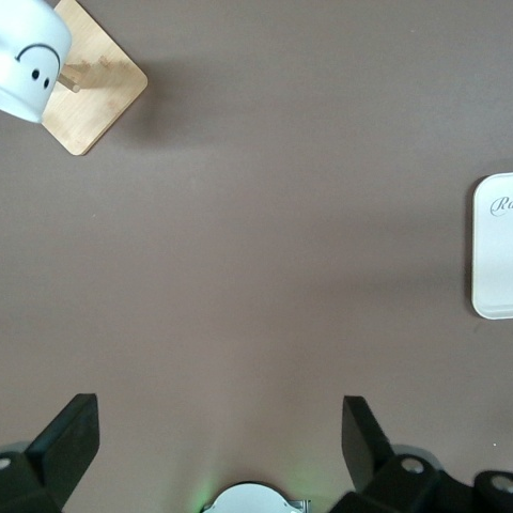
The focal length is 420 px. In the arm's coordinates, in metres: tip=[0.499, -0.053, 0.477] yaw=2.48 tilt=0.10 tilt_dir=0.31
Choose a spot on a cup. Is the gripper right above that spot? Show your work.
Cup: at (10, 70)
Going straight down, the gripper lands at: (257, 249)
Gap right in the picture ≈ -0.191 m
Gap up in the picture ≈ 0.191 m
Picture right, in the arm's axes = (cos(yaw), sin(yaw)) = (cos(2.48), sin(2.48)) = (-0.789, 0.614)
Picture up, in the arm's axes = (-sin(yaw), cos(yaw)) = (-0.614, -0.789)
Move = gap right · picture right + gap up · picture up = -0.191 · (-0.789, 0.614) + 0.191 · (-0.614, -0.789) = (0.033, -0.268) m
Target = tip + move = (0.499, -0.053) + (0.033, -0.268) = (0.532, -0.321) m
Length of the move = √(0.033² + (-0.268)²) = 0.270 m
Lined up (within 0.02 m)? 0.270 ≥ 0.02, so no
